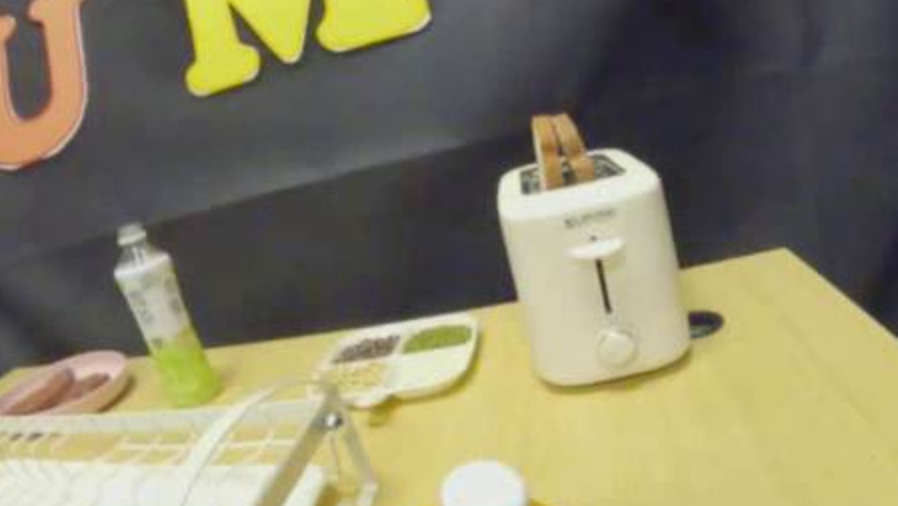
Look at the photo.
1. Let me know the depth of the small divided tray. I need it in inches.
approx. 22.9 inches
2. What gripper opening do I need for the white toaster (inches)?
approx. 4.4 inches
3. What's the depth of the white toaster in this frame (inches)?
approx. 16.8 inches
